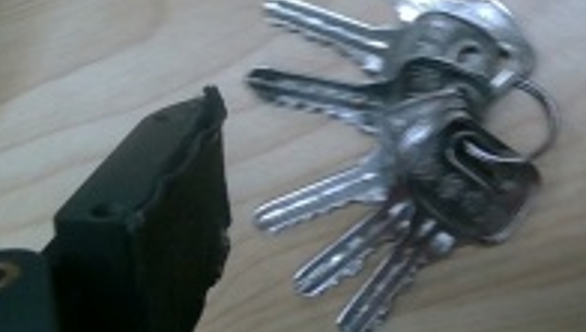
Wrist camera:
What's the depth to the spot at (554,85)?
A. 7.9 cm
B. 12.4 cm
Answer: B
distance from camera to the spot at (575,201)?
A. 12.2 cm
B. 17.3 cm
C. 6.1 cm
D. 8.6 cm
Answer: A
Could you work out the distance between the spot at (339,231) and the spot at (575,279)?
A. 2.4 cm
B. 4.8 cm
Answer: B
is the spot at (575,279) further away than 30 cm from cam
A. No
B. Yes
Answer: A
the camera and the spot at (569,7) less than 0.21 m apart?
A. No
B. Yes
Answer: B
